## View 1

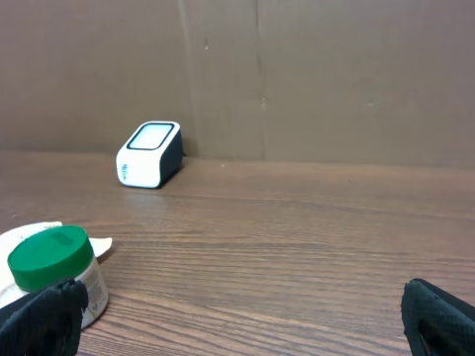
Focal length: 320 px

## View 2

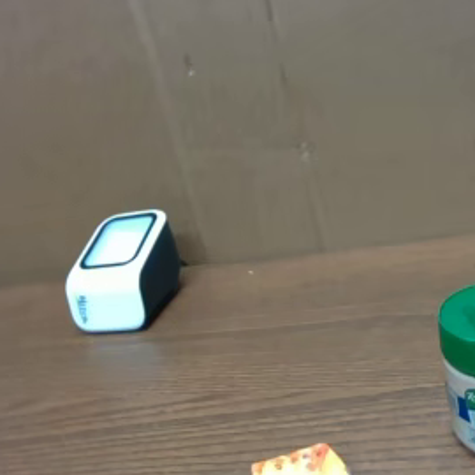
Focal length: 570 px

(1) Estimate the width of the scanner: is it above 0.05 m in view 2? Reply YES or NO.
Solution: YES.
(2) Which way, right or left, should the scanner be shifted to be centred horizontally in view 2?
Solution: Right.
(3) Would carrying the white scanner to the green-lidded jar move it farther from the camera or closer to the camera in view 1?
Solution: Closer.
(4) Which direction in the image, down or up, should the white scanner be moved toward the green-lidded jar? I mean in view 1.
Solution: Down.
